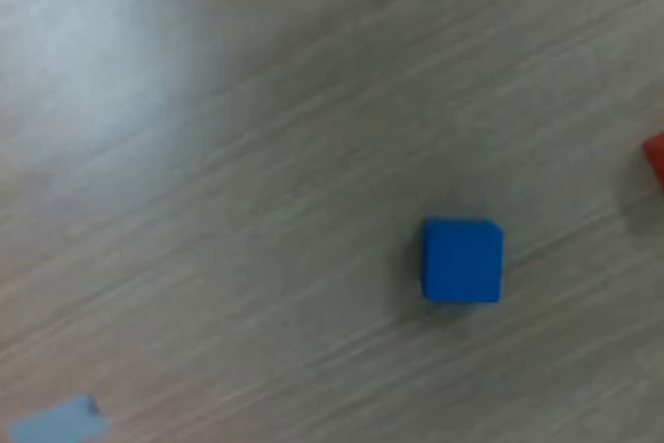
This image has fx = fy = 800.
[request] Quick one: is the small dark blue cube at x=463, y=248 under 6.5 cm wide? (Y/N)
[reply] Y
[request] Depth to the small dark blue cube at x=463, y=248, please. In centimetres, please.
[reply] 26.8 cm
